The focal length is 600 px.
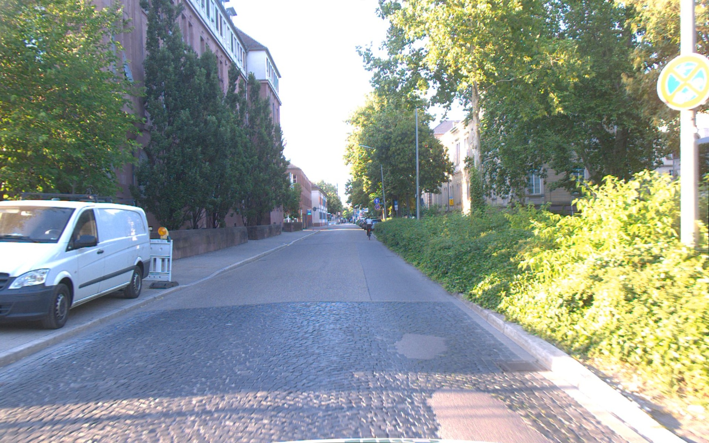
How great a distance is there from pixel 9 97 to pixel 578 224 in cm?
1098

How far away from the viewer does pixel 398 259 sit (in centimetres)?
2545

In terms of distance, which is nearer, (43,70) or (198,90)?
(43,70)

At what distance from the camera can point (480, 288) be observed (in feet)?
35.1

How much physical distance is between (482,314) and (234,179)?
23.0m

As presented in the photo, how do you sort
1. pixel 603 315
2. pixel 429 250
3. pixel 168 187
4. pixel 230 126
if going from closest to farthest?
pixel 603 315 → pixel 429 250 → pixel 168 187 → pixel 230 126

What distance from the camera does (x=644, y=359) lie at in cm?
558

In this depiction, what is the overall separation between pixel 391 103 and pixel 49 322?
1646 centimetres

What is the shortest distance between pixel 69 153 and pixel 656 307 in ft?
36.3

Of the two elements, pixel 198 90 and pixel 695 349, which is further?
pixel 198 90

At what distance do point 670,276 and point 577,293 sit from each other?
1169mm

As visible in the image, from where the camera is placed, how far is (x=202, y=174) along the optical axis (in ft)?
86.8

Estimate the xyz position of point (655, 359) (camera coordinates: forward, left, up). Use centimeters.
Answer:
(554, -274, -126)

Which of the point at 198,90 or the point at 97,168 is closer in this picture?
the point at 97,168

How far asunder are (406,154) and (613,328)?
39011 millimetres

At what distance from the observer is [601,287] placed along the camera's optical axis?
7172 millimetres

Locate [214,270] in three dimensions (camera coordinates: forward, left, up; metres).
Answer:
(20.91, 5.12, -1.77)

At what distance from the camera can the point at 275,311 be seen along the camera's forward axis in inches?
437

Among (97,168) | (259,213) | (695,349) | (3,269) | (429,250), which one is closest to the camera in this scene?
(695,349)

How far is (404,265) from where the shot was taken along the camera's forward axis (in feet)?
71.2

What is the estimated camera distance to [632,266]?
727 cm

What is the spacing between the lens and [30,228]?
10.1 metres

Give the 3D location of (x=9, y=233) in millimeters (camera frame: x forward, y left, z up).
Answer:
(10313, 6071, -257)
